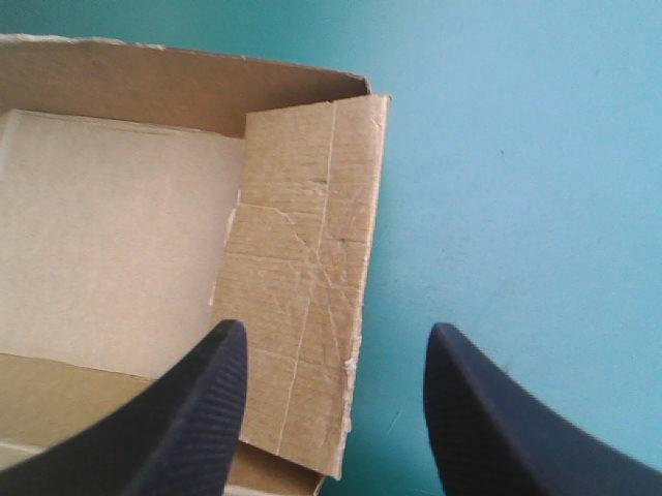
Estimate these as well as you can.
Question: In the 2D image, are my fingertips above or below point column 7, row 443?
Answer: Above.

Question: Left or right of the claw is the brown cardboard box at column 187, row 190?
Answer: Left.

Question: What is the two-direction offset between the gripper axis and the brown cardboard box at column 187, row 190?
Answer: Left: 101 mm, down: 31 mm.

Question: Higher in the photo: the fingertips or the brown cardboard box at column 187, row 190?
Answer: The brown cardboard box at column 187, row 190.

